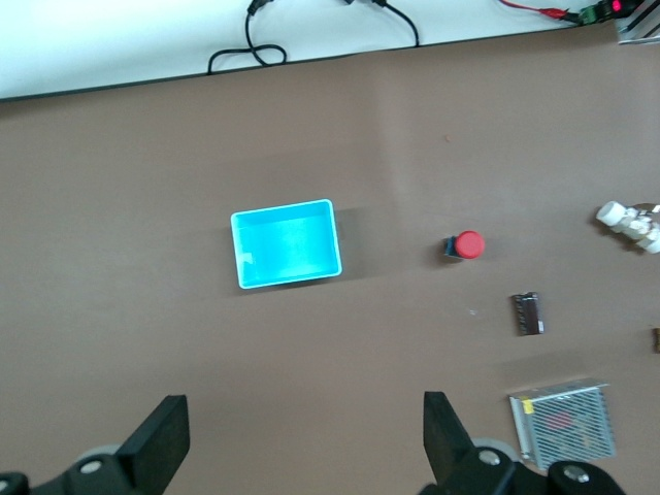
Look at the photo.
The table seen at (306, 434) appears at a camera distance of 0.607 metres.
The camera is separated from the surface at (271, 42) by 0.650 metres.
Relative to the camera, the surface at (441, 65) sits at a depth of 0.639 metres.
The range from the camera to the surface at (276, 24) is 0.648 metres.
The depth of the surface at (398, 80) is 0.640 metres.
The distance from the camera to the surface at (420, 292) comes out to 0.616 metres.
